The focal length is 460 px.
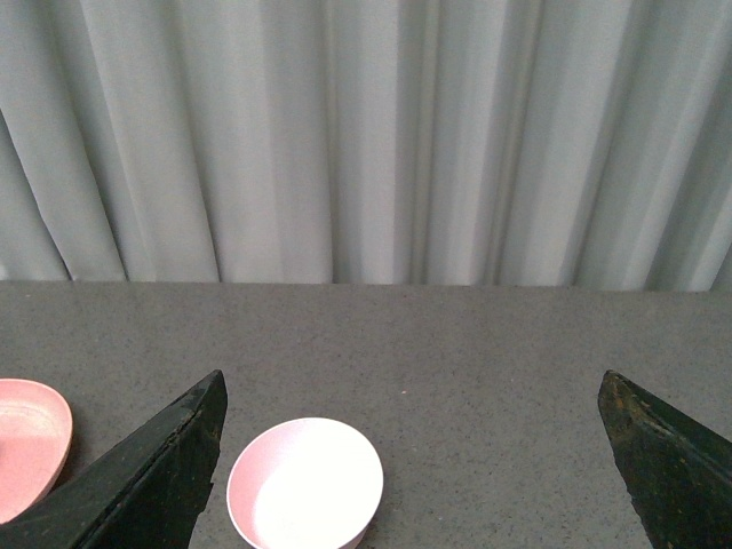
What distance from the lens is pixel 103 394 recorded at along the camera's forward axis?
0.501 m

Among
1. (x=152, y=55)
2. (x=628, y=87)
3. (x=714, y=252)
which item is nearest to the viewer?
(x=152, y=55)

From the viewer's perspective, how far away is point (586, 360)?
552mm

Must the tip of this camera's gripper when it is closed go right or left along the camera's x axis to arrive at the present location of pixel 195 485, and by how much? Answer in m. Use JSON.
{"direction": "left", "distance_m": 0.040}

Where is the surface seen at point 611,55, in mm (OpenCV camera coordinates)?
(291, -268, 537)

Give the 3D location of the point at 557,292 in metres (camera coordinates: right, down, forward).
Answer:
(0.288, 0.018, 0.686)

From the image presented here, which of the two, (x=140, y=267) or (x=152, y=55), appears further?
(x=140, y=267)

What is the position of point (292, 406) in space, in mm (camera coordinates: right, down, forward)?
(-80, 136, 491)

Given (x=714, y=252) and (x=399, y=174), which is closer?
(x=399, y=174)

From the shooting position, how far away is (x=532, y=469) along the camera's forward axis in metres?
0.421

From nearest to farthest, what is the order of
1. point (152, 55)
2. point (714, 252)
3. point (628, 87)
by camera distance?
point (152, 55)
point (628, 87)
point (714, 252)

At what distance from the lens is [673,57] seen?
0.558m

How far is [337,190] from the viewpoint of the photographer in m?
0.650

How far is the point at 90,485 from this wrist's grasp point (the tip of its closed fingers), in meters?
0.060

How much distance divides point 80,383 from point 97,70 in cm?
36.6

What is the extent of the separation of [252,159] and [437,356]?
0.353 m

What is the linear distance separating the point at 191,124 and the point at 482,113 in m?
0.381

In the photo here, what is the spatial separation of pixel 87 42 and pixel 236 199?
249 mm

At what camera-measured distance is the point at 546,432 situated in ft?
1.500

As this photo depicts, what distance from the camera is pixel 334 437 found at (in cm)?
41.2

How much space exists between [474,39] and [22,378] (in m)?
0.669

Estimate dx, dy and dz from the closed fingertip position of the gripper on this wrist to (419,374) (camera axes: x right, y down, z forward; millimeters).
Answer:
(53, 87, 430)

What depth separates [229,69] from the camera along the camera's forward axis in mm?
552

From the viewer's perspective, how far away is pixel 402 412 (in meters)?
0.481

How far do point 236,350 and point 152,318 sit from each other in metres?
0.146

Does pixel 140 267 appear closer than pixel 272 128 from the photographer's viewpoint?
No

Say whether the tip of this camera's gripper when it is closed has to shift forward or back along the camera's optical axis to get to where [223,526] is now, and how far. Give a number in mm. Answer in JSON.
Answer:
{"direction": "forward", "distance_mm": 284}
